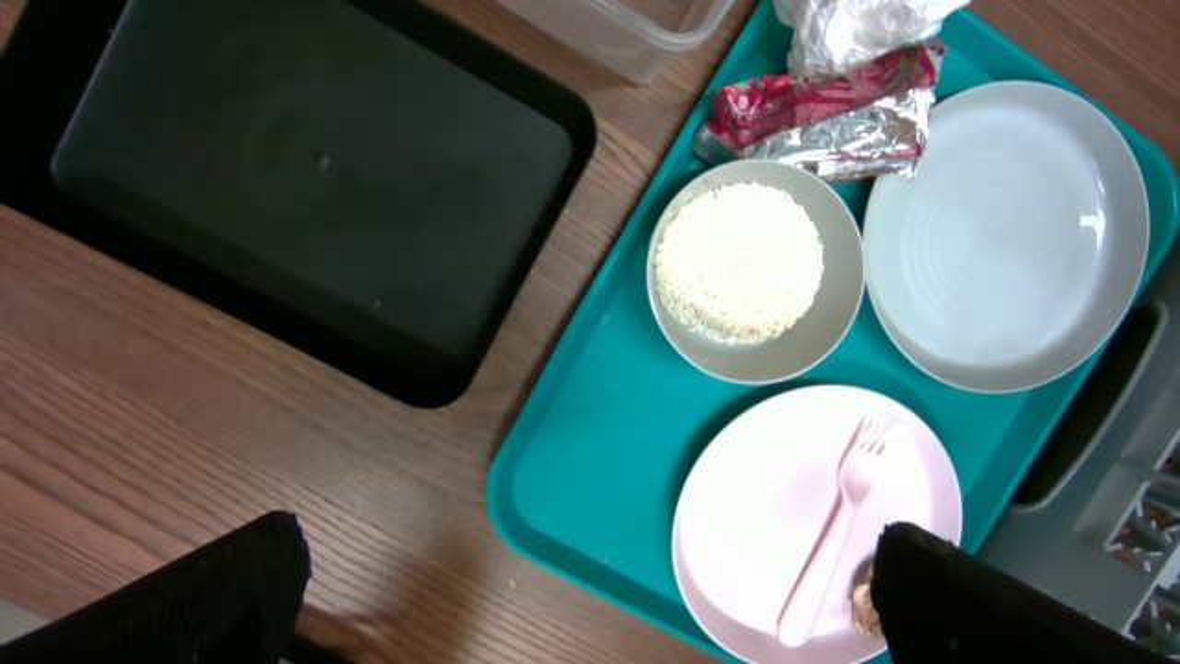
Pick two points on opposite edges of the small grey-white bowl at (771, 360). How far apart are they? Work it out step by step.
Real size ≈ 12.4 cm
Edge pixels: (755, 161), (755, 382)
Size in pixels = 382 - 161 = 221 px
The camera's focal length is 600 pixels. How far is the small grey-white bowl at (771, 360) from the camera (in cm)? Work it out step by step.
Depth = focal length * real size / size in pixels = 600 * 12.4 / 221 = 33.7 cm
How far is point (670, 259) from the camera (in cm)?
35.2
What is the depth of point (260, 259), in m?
0.343
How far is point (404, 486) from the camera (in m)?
0.365
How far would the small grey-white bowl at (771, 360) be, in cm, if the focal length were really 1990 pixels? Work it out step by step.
Depth = focal length * real size / size in pixels = 1990 * 12.4 / 221 = 111.7 cm
